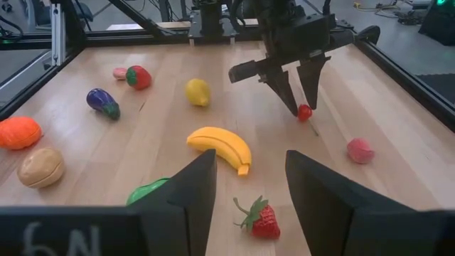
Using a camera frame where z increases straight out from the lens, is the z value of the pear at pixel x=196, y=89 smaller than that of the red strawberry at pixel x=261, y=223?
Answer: no
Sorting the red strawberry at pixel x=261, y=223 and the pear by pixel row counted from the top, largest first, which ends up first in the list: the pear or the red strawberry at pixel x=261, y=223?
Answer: the red strawberry
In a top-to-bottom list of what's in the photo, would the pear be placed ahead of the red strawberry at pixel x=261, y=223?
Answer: yes
